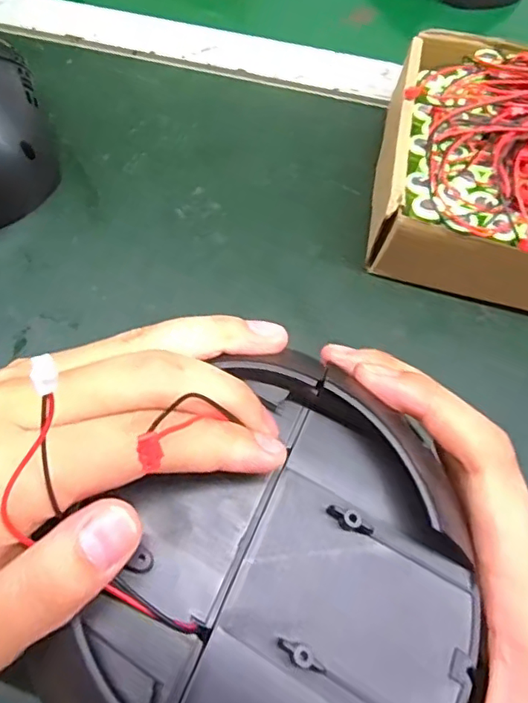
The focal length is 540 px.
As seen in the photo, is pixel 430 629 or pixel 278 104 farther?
pixel 278 104

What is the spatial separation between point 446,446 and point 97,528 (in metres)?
0.102

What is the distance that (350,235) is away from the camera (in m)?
0.305

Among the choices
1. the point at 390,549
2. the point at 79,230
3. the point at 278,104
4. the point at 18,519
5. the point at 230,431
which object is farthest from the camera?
the point at 278,104

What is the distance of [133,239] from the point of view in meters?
0.290

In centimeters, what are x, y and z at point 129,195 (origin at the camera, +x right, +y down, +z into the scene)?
(-7.8, -9.1, 29.8)

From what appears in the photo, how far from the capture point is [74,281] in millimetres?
276

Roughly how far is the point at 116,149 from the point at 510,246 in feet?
0.708

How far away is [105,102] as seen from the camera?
1.063ft

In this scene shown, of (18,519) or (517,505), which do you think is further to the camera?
(517,505)

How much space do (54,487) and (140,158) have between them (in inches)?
9.02

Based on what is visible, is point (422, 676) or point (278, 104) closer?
point (422, 676)

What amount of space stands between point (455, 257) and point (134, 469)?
0.609 ft

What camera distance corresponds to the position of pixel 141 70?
0.341 metres

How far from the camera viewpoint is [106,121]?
1.034 feet

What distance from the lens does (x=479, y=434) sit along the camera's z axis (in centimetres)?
17.7

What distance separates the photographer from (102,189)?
0.296 m

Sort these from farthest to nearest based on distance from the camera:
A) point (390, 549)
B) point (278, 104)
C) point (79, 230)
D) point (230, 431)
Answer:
point (278, 104) → point (79, 230) → point (390, 549) → point (230, 431)

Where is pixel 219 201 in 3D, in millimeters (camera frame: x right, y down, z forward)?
(-26, -87, 304)

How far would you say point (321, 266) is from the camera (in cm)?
29.6

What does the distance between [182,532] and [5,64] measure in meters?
0.249

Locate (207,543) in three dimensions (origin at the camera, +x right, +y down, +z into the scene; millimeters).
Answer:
(-18, 54, 170)

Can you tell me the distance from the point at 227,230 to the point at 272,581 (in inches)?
7.18
